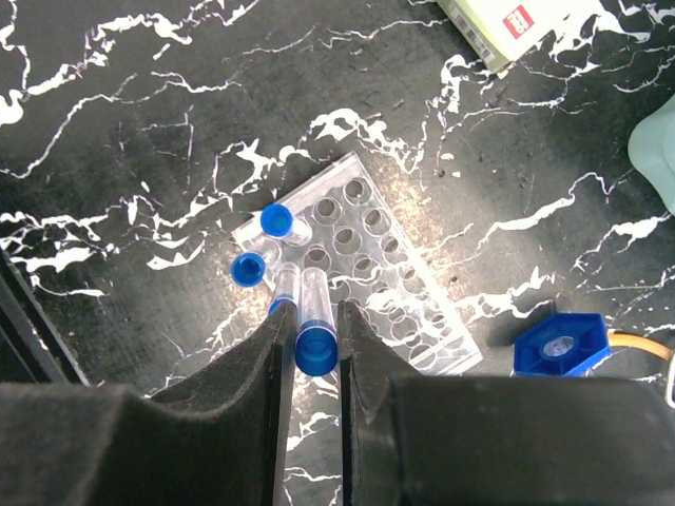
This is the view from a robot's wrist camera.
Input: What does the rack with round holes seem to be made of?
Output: Clear plastic
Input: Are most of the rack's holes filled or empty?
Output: Mostly empty
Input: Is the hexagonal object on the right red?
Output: No, it's blue
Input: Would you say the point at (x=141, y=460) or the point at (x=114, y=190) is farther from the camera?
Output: It would be the point at (x=114, y=190).
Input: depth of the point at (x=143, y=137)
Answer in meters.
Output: It's roughly 0.256 m from the lens.
